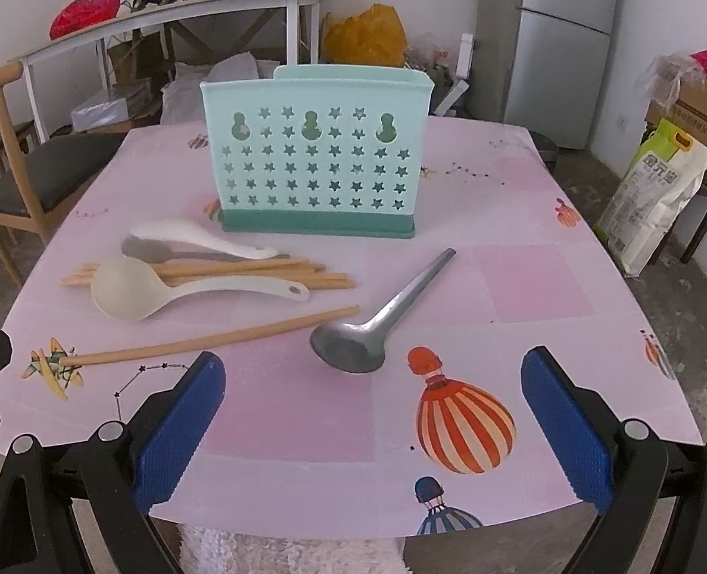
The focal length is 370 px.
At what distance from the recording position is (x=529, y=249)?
32.5 centimetres

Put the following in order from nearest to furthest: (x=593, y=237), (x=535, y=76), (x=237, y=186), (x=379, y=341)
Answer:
(x=379, y=341)
(x=237, y=186)
(x=593, y=237)
(x=535, y=76)

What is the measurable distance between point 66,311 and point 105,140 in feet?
2.20

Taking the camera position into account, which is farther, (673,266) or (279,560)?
(673,266)

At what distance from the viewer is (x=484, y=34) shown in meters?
1.60

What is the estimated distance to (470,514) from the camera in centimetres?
16.3

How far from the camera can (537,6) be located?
1.17 m

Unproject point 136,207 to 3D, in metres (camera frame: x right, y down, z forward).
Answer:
(-0.250, -0.085, 0.362)

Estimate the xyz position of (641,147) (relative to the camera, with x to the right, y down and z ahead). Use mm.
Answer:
(1005, -461, 916)

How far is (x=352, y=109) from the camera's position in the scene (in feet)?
0.83

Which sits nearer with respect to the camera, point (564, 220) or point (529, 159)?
point (564, 220)

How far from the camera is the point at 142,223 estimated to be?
0.32 m

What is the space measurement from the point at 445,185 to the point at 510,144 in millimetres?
212

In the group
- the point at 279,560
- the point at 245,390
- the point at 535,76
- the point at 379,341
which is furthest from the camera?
the point at 535,76

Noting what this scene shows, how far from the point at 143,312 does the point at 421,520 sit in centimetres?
23.5

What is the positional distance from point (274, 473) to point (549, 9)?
1.96 meters

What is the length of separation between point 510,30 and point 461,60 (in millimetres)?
433

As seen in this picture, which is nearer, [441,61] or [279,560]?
[279,560]

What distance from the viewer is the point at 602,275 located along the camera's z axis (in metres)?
0.30

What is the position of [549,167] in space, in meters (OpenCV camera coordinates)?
(0.796, -0.476, 1.280)

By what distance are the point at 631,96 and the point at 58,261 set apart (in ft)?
7.23

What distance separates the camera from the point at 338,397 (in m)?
0.22

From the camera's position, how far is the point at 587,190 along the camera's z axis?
4.664 feet
